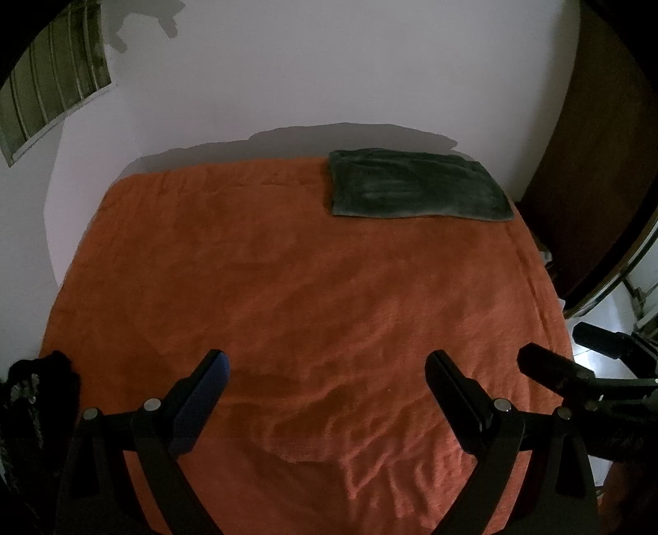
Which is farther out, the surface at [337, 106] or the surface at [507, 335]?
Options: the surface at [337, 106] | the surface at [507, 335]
the surface at [337, 106]
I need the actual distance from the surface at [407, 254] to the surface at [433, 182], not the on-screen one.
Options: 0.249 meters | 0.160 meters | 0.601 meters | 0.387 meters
0.249 meters
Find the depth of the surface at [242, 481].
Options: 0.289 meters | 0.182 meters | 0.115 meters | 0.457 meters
0.289 meters
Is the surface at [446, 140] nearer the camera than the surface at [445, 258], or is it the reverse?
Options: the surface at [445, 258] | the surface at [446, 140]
the surface at [445, 258]
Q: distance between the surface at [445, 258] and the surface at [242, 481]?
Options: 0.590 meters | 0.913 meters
0.590 meters
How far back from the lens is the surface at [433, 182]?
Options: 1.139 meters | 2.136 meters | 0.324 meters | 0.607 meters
0.607 meters
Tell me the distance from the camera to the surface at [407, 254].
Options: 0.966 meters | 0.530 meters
0.530 meters
